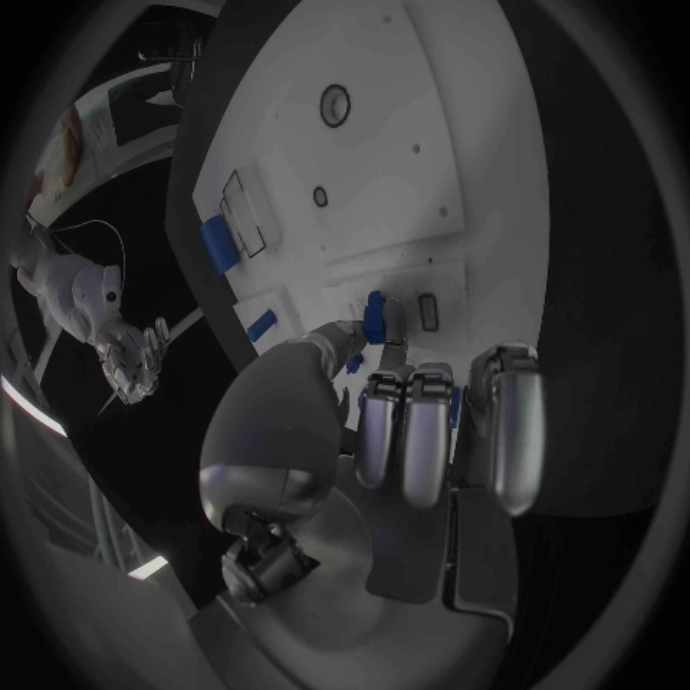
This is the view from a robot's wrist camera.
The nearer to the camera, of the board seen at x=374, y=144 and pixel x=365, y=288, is the board seen at x=374, y=144.
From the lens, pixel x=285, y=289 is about 21.3 cm away.
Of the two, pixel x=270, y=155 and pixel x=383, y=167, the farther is pixel x=270, y=155.
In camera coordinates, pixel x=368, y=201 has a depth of 10.7 cm.
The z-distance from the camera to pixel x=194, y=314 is 110.2 cm.
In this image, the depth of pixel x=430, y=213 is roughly 9.2 cm.
